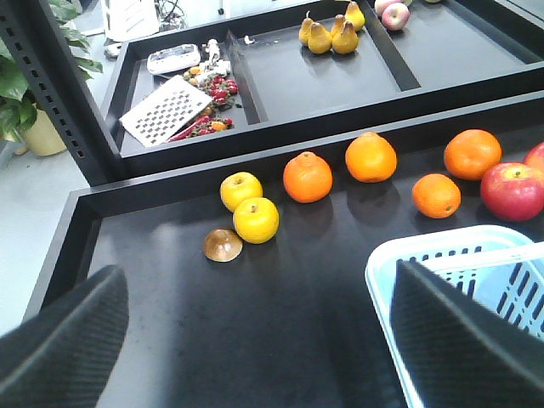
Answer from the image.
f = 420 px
What's the depth to point <232, 45>, in millimetres?
1344 millimetres
What's the depth to point <195, 54>, in millimetres?
1312 millimetres
What's the depth to point <24, 19>, in millimetres?
658 millimetres
What's the depth to point <76, 194>, in millimetres?
830 millimetres
What's the depth to point <350, 99>, in millimetres?
1063 millimetres
What's the depth to point <401, 305>, in millimetres?
115 millimetres
At what distance from the camera does point <435, 223> appear, in millimetres?
717 millimetres
